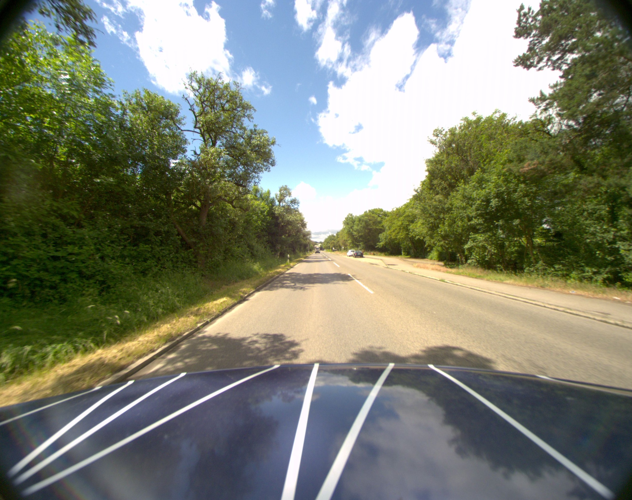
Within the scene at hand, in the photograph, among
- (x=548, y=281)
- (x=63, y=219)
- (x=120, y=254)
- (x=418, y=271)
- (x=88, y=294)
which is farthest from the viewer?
(x=418, y=271)

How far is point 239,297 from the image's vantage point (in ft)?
24.3

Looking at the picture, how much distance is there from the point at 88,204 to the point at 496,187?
17.1 metres

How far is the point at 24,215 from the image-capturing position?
5.37 metres

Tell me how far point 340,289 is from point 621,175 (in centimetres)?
957

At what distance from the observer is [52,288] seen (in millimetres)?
5071

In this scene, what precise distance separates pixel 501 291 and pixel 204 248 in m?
13.0

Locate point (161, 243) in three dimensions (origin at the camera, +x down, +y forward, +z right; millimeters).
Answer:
(-383, 9706, -6818)

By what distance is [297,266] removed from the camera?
2225 cm

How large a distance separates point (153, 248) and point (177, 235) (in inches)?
58.6

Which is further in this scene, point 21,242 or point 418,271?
point 418,271

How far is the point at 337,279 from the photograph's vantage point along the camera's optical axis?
39.4 feet

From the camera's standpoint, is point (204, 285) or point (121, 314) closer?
point (121, 314)

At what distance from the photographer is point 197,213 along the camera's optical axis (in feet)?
38.4

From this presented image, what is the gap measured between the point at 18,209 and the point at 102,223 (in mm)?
2098

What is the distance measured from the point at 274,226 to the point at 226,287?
21.6 metres

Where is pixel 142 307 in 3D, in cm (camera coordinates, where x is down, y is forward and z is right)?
(140, 562, -444)

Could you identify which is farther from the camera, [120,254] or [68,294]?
[120,254]

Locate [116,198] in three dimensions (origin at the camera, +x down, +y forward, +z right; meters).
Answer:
(-1.99, 8.14, -7.35)

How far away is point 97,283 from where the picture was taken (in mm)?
5982

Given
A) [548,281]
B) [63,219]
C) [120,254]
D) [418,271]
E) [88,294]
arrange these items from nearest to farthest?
[88,294] → [63,219] → [120,254] → [548,281] → [418,271]

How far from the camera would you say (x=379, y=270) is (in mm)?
16749

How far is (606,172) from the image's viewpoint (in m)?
7.12
